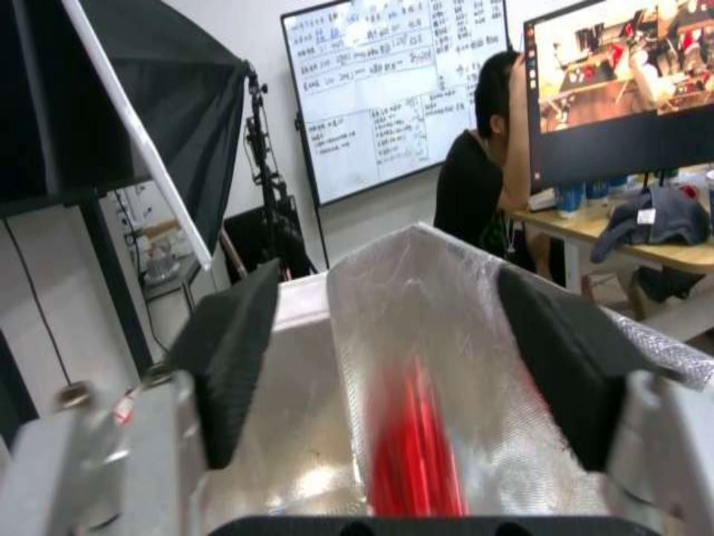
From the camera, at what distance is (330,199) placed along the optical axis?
241.9 centimetres

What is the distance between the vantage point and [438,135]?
250.9 cm

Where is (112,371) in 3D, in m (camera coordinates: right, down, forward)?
(-0.757, 0.243, 1.107)

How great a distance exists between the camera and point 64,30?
863mm

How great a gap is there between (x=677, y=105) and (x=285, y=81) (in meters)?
2.020

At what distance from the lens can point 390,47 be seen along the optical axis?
2.336m

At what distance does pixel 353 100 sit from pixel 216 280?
1230 mm

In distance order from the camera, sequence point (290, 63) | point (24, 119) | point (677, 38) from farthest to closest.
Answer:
point (290, 63)
point (677, 38)
point (24, 119)

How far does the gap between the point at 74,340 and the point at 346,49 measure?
191.1 centimetres

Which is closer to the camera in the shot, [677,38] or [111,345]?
[677,38]

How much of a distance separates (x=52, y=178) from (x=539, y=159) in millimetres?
1246

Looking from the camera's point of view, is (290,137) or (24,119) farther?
(290,137)

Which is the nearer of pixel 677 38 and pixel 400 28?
pixel 677 38

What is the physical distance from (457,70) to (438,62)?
0.485 feet

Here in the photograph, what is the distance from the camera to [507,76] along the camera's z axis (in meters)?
1.275

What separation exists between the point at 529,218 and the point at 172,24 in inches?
47.96

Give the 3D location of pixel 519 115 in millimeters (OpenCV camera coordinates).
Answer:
(569, -399, 1264)

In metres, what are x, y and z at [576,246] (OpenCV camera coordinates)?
(0.669, -0.046, 1.095)

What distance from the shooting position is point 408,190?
2683 mm

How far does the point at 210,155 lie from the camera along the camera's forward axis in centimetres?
111.6

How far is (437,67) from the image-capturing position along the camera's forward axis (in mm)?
2420

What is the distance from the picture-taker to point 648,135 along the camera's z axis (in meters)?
0.945

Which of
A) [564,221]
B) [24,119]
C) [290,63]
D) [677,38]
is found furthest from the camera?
[290,63]
